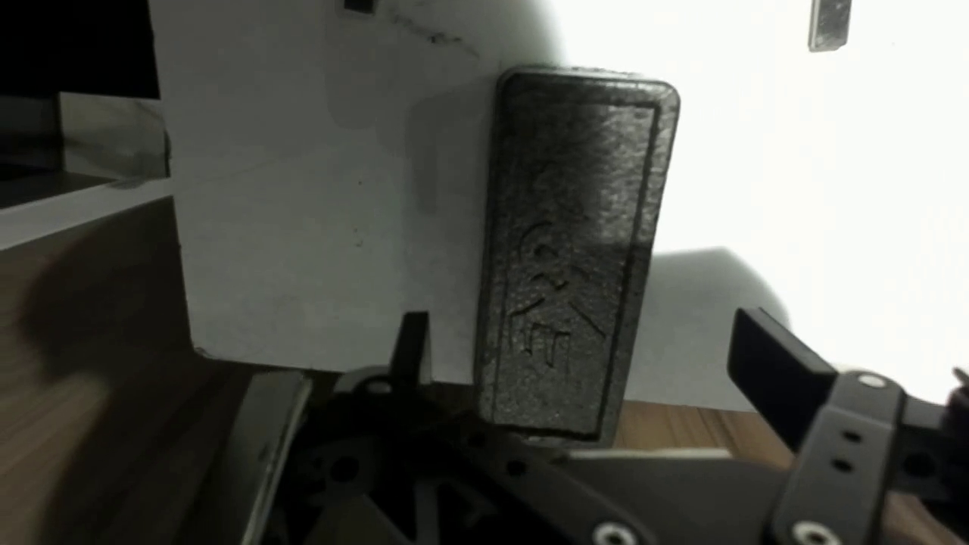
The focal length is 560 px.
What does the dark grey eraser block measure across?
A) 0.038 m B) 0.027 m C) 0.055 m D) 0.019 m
C)
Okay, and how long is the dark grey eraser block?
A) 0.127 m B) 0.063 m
A)
